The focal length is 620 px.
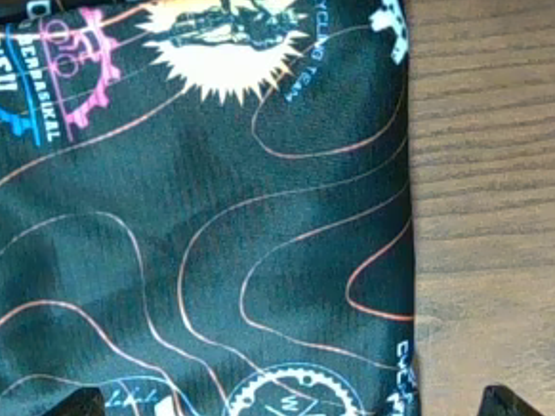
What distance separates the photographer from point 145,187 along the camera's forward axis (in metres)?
0.176

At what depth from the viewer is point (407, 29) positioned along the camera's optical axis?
167 mm

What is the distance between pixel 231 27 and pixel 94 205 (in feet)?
0.208

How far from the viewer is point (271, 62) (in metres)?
0.164

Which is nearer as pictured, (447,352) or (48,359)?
(48,359)

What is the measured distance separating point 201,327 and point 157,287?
1.8cm

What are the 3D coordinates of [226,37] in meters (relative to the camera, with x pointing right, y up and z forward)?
(-0.013, 0.045, 0.162)

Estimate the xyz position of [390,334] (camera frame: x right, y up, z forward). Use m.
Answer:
(0.036, -0.040, 0.196)

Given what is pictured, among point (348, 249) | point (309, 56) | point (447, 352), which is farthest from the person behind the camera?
point (447, 352)

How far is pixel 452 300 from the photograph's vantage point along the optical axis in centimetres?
20.5

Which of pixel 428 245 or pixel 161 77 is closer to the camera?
pixel 161 77

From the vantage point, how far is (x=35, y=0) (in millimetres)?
165

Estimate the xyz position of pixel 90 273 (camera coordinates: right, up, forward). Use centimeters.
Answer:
(-5.5, -1.9, 18.4)

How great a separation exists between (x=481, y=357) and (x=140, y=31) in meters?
0.154

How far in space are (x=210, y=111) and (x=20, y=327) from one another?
0.089 m

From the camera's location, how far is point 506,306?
0.678ft

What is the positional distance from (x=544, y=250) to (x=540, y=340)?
35mm

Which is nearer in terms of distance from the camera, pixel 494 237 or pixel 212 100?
pixel 212 100

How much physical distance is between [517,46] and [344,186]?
0.209ft

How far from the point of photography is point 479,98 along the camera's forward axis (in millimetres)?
180

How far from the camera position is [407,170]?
183mm

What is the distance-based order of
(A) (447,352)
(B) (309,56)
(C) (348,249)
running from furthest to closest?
(A) (447,352) > (C) (348,249) > (B) (309,56)

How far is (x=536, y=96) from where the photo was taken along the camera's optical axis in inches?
7.10
